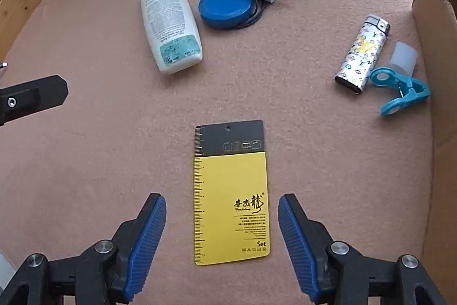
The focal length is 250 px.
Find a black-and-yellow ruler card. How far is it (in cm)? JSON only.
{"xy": [230, 167], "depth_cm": 16.8}
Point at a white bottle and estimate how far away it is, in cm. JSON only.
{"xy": [169, 22], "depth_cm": 19.8}
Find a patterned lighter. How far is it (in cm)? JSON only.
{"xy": [359, 61], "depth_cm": 15.9}
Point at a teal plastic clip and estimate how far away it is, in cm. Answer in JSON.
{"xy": [411, 90], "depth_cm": 13.8}
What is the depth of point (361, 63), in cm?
15.8
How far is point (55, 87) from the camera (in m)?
0.12
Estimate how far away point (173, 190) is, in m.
0.17
